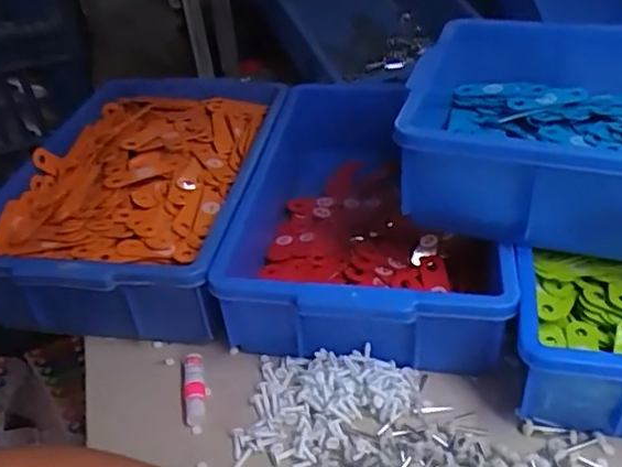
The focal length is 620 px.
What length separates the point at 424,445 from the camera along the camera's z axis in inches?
18.10

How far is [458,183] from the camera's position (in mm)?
484

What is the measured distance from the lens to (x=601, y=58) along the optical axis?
635 millimetres

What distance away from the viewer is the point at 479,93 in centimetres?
65.7

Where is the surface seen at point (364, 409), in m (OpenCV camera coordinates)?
(0.044, 0.142, 0.498)

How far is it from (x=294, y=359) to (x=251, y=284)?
0.097 meters

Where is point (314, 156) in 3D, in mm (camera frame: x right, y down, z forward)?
(4, -101, 812)

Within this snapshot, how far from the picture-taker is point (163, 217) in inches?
23.76

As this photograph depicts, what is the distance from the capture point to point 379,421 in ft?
1.627

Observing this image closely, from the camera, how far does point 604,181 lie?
42.9cm

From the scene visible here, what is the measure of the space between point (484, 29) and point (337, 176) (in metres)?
0.236

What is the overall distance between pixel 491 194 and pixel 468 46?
0.724ft

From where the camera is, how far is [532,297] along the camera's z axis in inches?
18.27

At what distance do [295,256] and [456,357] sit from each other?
0.194m

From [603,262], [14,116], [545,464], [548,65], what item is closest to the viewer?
[545,464]

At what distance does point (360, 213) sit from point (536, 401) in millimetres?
290

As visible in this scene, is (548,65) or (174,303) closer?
(174,303)

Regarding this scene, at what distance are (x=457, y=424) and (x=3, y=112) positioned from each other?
819 millimetres

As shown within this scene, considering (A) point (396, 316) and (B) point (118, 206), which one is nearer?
(A) point (396, 316)

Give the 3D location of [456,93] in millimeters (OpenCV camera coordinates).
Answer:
(157, -151, 664)

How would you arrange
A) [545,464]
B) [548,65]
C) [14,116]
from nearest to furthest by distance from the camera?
1. [545,464]
2. [548,65]
3. [14,116]

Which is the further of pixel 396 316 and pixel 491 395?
pixel 491 395

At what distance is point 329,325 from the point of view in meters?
0.494
